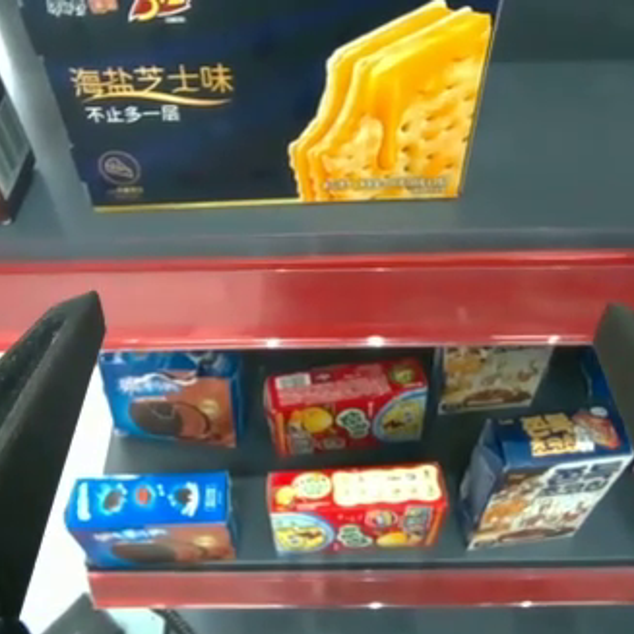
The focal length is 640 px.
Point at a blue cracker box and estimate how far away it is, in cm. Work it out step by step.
Location: (260, 97)
Edges: (59, 104), (477, 104)
Size in the image = 477 - 59 = 418 px
Actual size ≈ 15.0 cm
Distance = focal length × actual size / size in the image = 640 × 15.0 / 418 = 23.0 cm
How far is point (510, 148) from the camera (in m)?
0.29
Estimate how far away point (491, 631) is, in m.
0.93
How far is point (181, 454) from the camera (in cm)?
63.3
